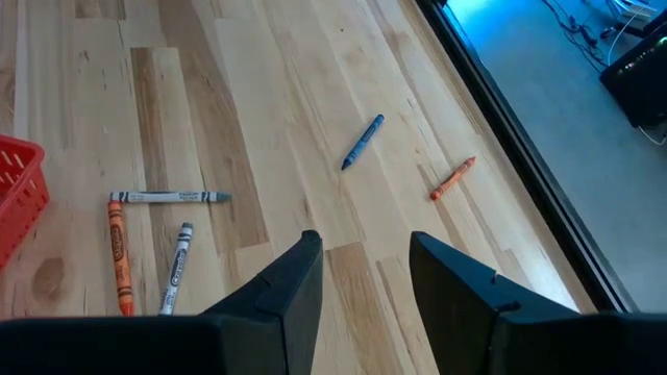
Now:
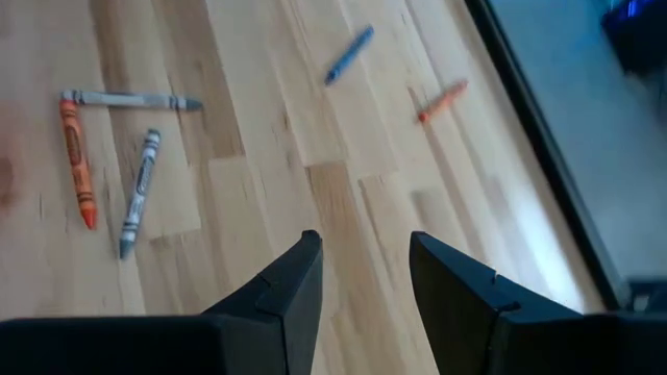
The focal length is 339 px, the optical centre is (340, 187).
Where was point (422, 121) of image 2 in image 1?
[434, 199]
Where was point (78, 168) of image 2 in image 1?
[120, 263]
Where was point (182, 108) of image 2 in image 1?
[213, 201]
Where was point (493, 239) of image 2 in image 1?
hidden
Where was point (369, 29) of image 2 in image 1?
[379, 117]
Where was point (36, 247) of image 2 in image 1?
hidden
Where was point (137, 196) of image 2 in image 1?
[170, 288]
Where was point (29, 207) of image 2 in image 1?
[75, 303]
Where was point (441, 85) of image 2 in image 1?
[449, 163]
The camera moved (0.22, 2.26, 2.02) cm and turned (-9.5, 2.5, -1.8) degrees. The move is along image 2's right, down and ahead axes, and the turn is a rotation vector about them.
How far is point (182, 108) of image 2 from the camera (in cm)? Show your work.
In image 1: (213, 201)
Lens distortion: small
Corrected for the turn = (213, 201) rotated by (9.5, -2.5, 1.8) degrees = (195, 140)
Parallax in y = 140 - 108 = 32 px
Pixels from centre = 140 - 187 = -47 px
Depth = (focal length * move down - pixels from centre * move ahead) / parallax = (339 * 2.26 - (-47) * 2.02) / 32 = (766.14 - (-94.94)) / 32 = 861.08 / 32 = 26.9 cm
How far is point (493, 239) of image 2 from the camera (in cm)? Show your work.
In image 1: hidden, so can't triangulate
Estimated depth ~ 33.2 cm
